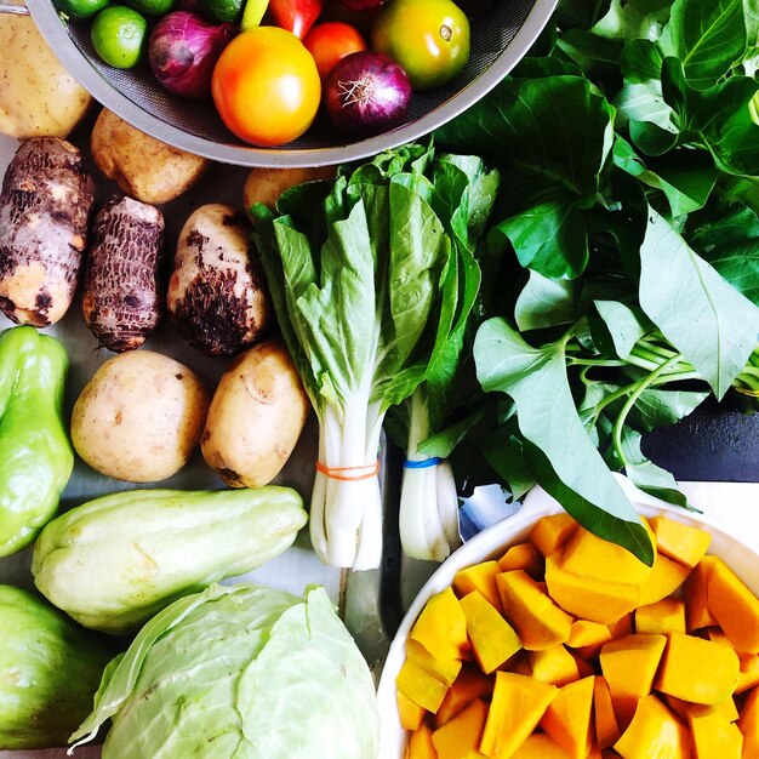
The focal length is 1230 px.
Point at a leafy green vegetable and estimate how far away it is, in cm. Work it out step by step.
Pixel: (375, 313)
Opposite edges: (335, 564), (404, 146)
Apparent size = sqrt((404 - 335)^2 + (564 - 146)^2) = 424 px
Physical size: about 24.0 cm
Distance = focal length * physical size / apparent size = 1230 * 24.0 / 424 = 69.6 cm
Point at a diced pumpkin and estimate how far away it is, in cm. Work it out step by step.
Pixel: (589, 594)
Opposite edges: (546, 578), (632, 609)
Apparent size = sqrt((632 - 546)^2 + (609 - 578)^2) = 91 px
Physical size: about 5.2 cm
Distance = focal length * physical size / apparent size = 1230 * 5.2 / 91 = 70.3 cm
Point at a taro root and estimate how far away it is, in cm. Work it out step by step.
Pixel: (124, 274)
Opposite edges: (118, 352), (130, 198)
Apparent size = sqrt((130 - 118)^2 + (352 - 198)^2) = 154 px
Physical size: about 9.1 cm
Distance = focal length * physical size / apparent size = 1230 * 9.1 / 154 = 72.7 cm
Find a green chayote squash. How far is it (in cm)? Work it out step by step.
Pixel: (158, 548)
Opposite edges: (34, 580), (303, 512)
Apparent size = sqrt((303 - 34)^2 + (580 - 512)^2) = 277 px
Physical size: about 16.0 cm
Distance = focal length * physical size / apparent size = 1230 * 16.0 / 277 = 71.0 cm
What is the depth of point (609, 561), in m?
0.698
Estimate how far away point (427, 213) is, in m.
0.662
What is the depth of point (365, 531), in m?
0.736
